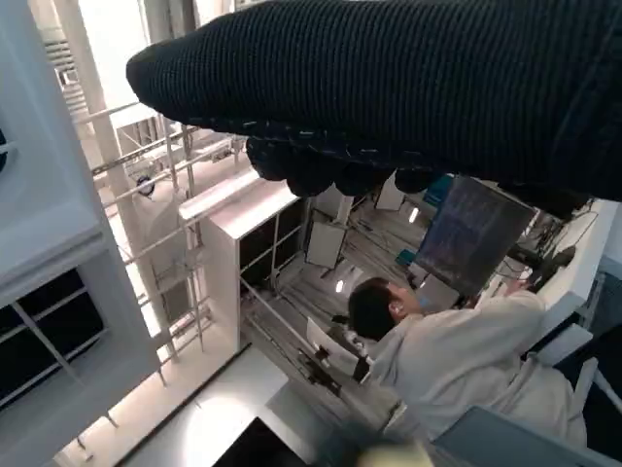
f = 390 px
- If you stretched a string from point [323, 56] straight to the seated person seen at [458, 354], how long would it be? Reply in plain English.
- About 100 cm.
- What's the spatial distance between point [288, 79] and point [408, 86]? Reply in plain English.
- About 2 cm, straight-line.
- What depth does the camera see the seated person seen at [458, 354] at? Reply in plain English.
- 94 cm.
- Determine the distance from point [229, 77] to point [503, 332]. Reply in plain English.
- Looks like 98 cm.
- Say the depth of point [229, 77]. Reply in plain English.
- The camera is 8 cm from point [229, 77].
- Guess how far point [323, 56] is from the lens. Reply in plain English.
- 7 cm.
- which is deeper point [503, 332] or point [408, 86]
Reply in plain English.
- That would be point [503, 332].
- How far off is point [385, 83] from whoever took this picture? Reply in plain English.
- Approximately 6 cm.
